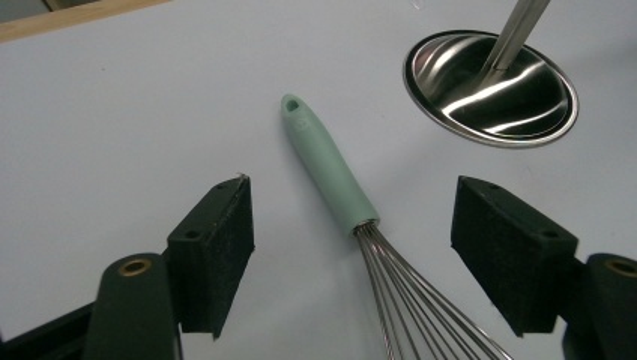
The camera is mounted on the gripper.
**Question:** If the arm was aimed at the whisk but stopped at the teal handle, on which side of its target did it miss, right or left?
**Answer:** Left

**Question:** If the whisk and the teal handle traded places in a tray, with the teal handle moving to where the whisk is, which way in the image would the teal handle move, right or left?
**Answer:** Right

